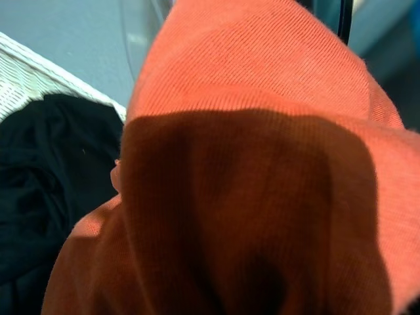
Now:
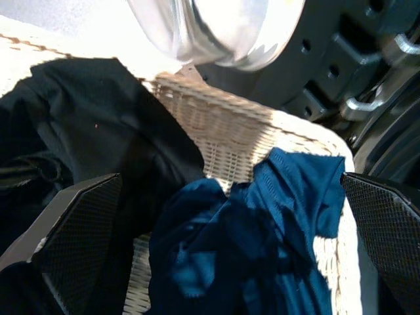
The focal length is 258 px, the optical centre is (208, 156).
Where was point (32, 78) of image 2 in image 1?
[44, 104]
